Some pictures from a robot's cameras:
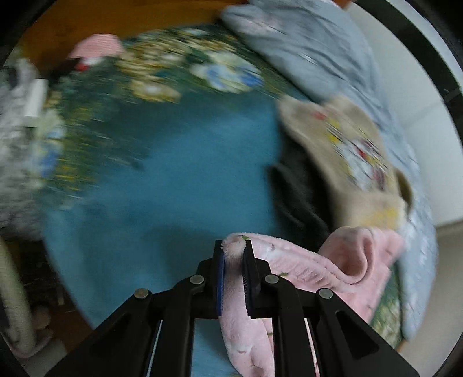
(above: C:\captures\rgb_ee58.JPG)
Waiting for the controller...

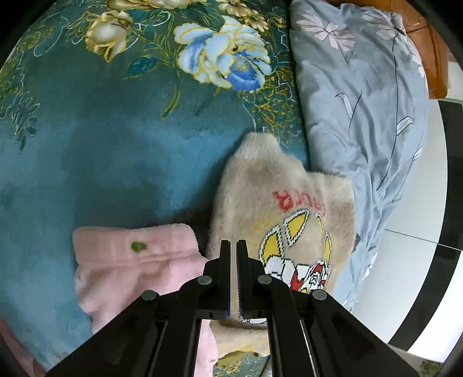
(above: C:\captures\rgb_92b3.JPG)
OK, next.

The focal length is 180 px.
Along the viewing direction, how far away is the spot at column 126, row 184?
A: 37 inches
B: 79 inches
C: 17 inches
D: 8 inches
D
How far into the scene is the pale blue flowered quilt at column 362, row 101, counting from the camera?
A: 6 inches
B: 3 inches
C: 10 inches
C
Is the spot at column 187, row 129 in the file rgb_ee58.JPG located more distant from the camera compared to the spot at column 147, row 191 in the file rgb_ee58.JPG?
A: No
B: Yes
B
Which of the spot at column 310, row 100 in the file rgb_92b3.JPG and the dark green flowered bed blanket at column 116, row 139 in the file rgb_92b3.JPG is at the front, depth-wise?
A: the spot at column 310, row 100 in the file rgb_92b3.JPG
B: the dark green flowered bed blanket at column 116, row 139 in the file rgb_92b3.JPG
B
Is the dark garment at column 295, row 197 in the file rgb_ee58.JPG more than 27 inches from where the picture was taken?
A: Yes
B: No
B
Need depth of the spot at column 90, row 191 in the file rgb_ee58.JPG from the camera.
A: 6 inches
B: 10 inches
B
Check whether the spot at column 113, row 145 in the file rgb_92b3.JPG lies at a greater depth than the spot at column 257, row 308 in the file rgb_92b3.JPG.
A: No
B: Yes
B
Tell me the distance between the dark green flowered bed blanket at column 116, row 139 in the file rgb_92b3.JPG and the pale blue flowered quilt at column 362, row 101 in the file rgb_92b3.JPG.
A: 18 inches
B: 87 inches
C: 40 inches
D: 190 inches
A
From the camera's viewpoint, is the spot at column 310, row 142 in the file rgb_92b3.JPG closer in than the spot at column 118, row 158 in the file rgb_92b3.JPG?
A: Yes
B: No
B
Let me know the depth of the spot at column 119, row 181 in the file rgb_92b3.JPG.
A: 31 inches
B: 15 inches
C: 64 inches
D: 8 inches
D
